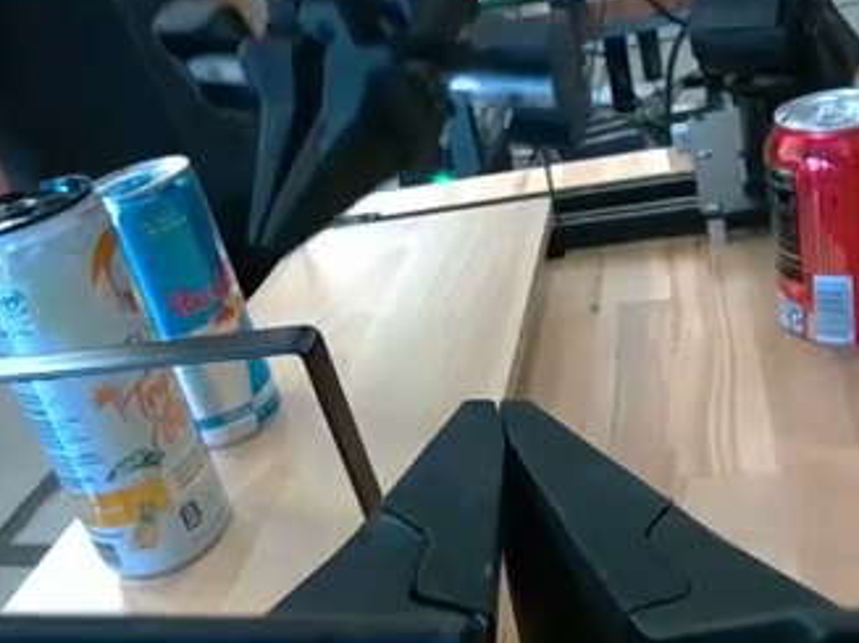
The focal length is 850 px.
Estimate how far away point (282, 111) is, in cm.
31.5
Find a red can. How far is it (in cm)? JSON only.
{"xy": [841, 140], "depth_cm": 38.1}
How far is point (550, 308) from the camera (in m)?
0.559
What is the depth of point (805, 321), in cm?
43.8
